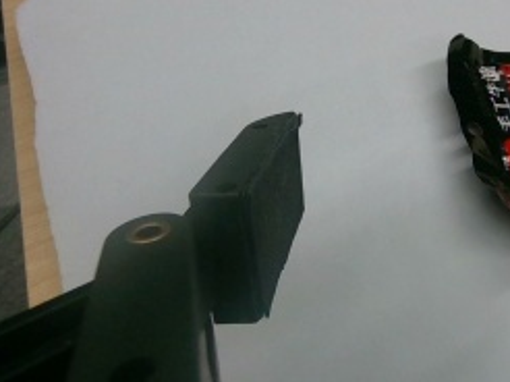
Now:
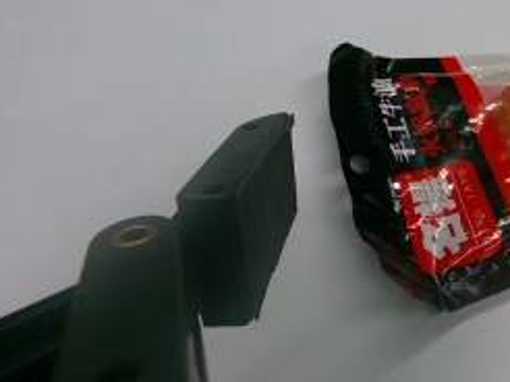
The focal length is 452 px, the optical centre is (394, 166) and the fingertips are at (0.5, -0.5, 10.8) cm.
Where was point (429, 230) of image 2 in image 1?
out of view
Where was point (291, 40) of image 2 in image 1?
[409, 33]
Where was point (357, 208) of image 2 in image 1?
[478, 163]
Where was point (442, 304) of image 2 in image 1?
out of view
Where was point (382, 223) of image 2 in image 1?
[497, 175]
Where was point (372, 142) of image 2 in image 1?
[482, 114]
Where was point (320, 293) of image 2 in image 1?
[444, 229]
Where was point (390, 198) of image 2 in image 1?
[501, 158]
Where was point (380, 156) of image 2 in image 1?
[490, 126]
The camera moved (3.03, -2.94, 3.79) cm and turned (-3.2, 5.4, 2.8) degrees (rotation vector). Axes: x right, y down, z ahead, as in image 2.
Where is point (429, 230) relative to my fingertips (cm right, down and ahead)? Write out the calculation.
In image 1: out of view, so can't triangulate
Depth ≈ 16.0 cm
Right of the camera = (x - centre x) * depth / focal length = (429 - 394) * 16.0 / 452 = 1.2 cm
Down from the camera = (y - centre y) * depth / focal length = (230 - 166) * 16.0 / 452 = 2.3 cm
Offset = (right, down, depth) - fingertips = (1.2, 2.3, 16.0) - (0.5, -0.5, 10.8) = (0.7, 2.8, 5.2) cm
Between the fingers? no
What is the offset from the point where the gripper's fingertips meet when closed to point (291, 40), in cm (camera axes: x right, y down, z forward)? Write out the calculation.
In image 1: (409, 33)
Lens distortion: small
Corrected for the turn = (409, 33) rotated by (3.2, -5.4, -2.8) degrees = (359, 5)
Parallax in x = 359 - 291 = 68 px
Pixels from centre = 359 - 394 = -35 px
Depth = (focal length * move right - pixels from centre * move ahead) / parallax = (452 * 3.03 - (-35) * 3.79) / 68 = (1369.56 - (-132.65)) / 68 = 1502.21 / 68 = 22.1 cm
Right of the camera = (x - centre x) * depth / focal length = (291 - 394) * 22.1 / 452 = -5.0 cm
Down from the camera = (y - centre y) * depth / focal length = (40 - 166) * 22.1 / 452 = -6.2 cm
Offset = (right, down, depth) - fingertips = (-5.0, -6.2, 22.1) - (0.5, -0.5, 10.8) = (-5.5, -5.7, 11.3) cm
Between the fingers? no
